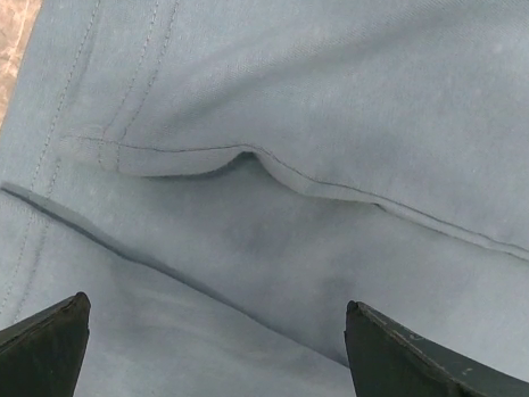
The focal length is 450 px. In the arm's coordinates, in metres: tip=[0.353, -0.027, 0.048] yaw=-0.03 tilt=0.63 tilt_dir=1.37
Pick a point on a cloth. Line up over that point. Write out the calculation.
Cloth: at (231, 159)
Going straight down, the gripper lands at: (209, 275)
Offset right in the image ≈ 0.009 m
Offset up in the image ≈ 0.047 m
Image right, in the arm's axes = (cos(yaw), sin(yaw)) = (cos(-0.03), sin(-0.03)) = (1.000, -0.030)
Image up, in the arm's axes = (-sin(yaw), cos(yaw)) = (0.030, 1.000)
Move = offset right × image right + offset up × image up = 0.009 × (1.000, -0.030) + 0.047 × (0.030, 1.000) = (0.010, 0.047) m
New position = tip + move = (0.353, -0.027) + (0.010, 0.047) = (0.363, 0.020) m
Distance to move = √(0.010² + 0.047²) = 0.048 m
Lined up to begin with (within 0.02 m)? 0.048 ≥ 0.02, so no
